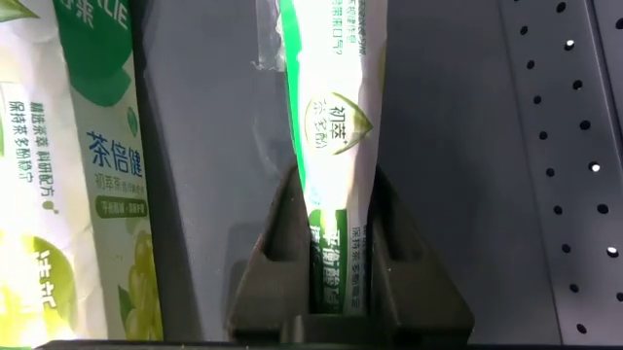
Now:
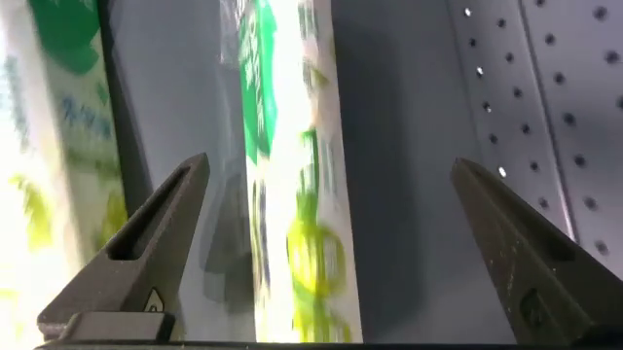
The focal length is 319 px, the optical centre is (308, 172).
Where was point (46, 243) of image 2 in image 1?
[69, 314]
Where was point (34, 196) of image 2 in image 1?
[57, 261]
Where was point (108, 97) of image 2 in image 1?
[138, 125]
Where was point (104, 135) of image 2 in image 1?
[133, 171]
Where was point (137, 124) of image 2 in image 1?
[168, 155]
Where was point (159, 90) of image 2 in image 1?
[191, 118]
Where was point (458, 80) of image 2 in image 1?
[511, 106]
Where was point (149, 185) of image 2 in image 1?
[178, 221]
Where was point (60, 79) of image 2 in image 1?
[90, 117]
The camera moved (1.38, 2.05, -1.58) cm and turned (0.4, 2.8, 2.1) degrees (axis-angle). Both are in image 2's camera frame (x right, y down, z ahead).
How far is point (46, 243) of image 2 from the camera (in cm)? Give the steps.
In image 1: (69, 314)
Lens distortion: small
With the camera's turn undone = (69, 314) rotated by (-0.4, -2.8, -2.1) degrees = (49, 332)
Parallax in y = 332 − 243 = 89 px
Pixels from centre = 332 − 172 = 160 px
Depth = (focal length × move down − pixels from centre × move ahead) / parallax = (319 × 2.05 − 160 × (-1.58)) / 89 = (653.95 − (-252.8)) / 89 = 906.75 / 89 = 10.2 cm
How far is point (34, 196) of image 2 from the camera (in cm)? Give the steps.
In image 1: (57, 261)
Lens distortion: small
With the camera's turn undone = (57, 261) rotated by (-0.4, -2.8, -2.1) degrees = (34, 277)
Parallax in y = 277 − 196 = 81 px
Pixels from centre = 277 − 172 = 105 px
Depth = (focal length × move down − pixels from centre × move ahead) / parallax = (319 × 2.05 − 105 × (-1.58)) / 81 = (653.95 − (-165.9)) / 81 = 819.85 / 81 = 10.1 cm
